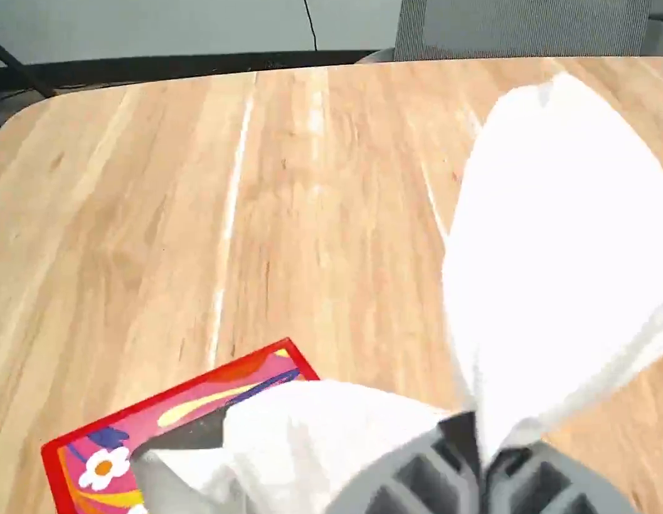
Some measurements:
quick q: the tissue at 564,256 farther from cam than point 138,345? no
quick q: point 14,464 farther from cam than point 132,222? no
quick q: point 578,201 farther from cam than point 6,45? no
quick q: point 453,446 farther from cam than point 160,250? no
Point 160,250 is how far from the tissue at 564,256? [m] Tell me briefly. That's roughly 0.505 meters.
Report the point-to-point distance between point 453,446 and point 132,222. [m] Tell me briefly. ~0.563 meters
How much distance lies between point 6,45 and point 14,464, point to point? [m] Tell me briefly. Close to 2.767 meters.
